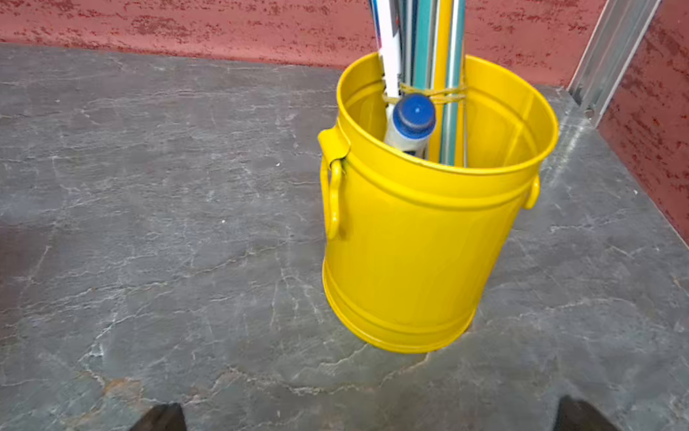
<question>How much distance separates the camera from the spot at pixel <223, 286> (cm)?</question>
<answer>I'd estimate 25.1 centimetres.</answer>
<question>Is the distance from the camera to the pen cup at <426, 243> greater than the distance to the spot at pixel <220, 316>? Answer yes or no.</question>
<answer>no</answer>
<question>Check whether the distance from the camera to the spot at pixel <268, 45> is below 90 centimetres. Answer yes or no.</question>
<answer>yes</answer>
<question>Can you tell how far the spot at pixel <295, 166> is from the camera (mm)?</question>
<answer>Roughly 326 millimetres.</answer>
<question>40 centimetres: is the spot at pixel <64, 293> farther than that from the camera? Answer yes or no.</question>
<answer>no</answer>
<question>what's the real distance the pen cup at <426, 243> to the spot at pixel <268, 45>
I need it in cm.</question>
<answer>Looks like 34.6 centimetres.</answer>
